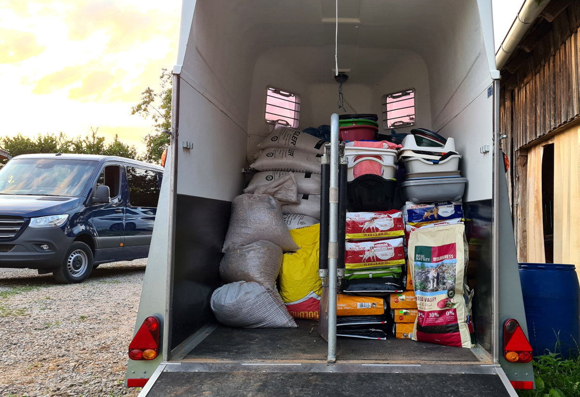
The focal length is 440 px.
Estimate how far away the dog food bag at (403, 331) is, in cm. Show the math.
Edge pixels: (392, 330), (413, 330)
Real size ≈ 12.9 cm
Apparent size = 413 − 392 = 21 px
Depth = focal length × real size ÷ apparent size = 440 × 12.9 ÷ 21 = 270.3 cm
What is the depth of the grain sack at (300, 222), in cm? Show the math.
Edge pixels: (286, 226), (318, 220)
Real size ≈ 27.7 cm
Apparent size = √((318 − 286)² + (226 − 220)²) = 33 px
Depth = focal length × real size ÷ apparent size = 440 × 27.7 ÷ 33 = 369.3 cm
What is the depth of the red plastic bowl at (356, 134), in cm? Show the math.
Edge pixels: (339, 134), (377, 132)
Real size ≈ 33.0 cm
Apparent size = √((377 − 339)² + (134 − 132)²) = 38 px
Depth = focal length × real size ÷ apparent size = 440 × 33.0 ÷ 38 = 382.1 cm
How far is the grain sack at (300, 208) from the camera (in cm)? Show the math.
Edge pixels: (281, 206), (320, 207)
Real size ≈ 33.5 cm
Apparent size = √((320 − 281)² + (207 − 206)²) = 39 px
Depth = focal length × real size ÷ apparent size = 440 × 33.5 ÷ 39 = 377.9 cm
